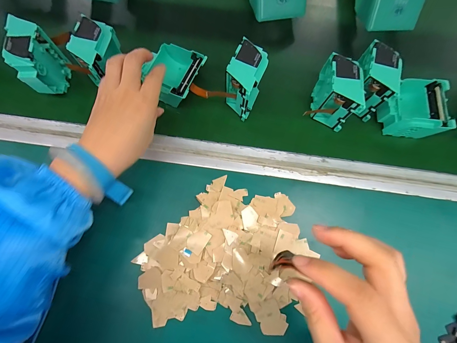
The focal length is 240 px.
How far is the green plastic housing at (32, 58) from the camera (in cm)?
32.2
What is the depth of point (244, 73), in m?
0.30
